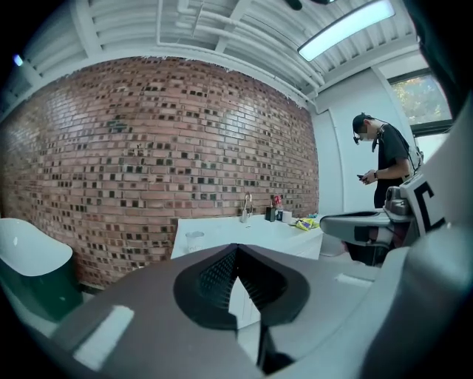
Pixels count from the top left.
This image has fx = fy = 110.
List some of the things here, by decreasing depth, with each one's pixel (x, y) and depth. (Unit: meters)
- white cup: [287, 217]; 0.933 m
- silver faucet: [245, 215]; 0.887 m
- yellow sponge packet: [305, 224]; 0.734 m
- clear plastic cup: [195, 240]; 0.395 m

